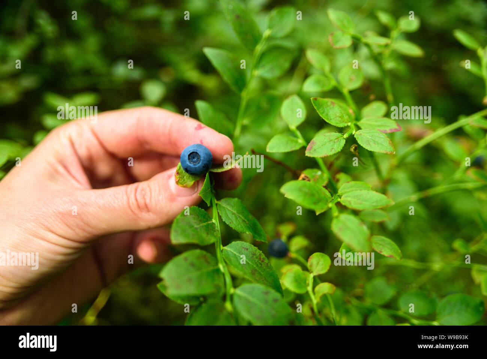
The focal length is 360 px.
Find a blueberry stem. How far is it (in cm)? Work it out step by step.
Location: (220, 257)
Edge pixels: (211, 185), (230, 311)
Span in the image = √((230 − 211)² + (311 − 185)²) = 127 px
Physical span ≈ 4.1 cm
Distance = focal length × physical span ÷ span in the image = 360 × 4.1 ÷ 127 = 11.6 cm
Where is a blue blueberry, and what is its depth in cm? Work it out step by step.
Location: (196, 159)
Edge pixels: (180, 156), (212, 162)
Span in the image = √((212 − 180)² + (162 − 156)²) = 33 px
Physical span ≈ 1.2 cm
Distance = focal length × physical span ÷ span in the image = 360 × 1.2 ÷ 33 = 13.1 cm
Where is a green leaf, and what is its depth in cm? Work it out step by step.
Location: (192, 274)
Edge pixels: (160, 276), (221, 273)
Span in the image = √((221 − 160)² + (276 − 273)²) = 61 px
Physical span ≈ 1.7 cm
Distance = focal length × physical span ÷ span in the image = 360 × 1.7 ÷ 61 = 10.0 cm
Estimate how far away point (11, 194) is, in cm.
16.6
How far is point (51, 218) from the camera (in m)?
0.157
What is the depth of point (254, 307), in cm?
10.3
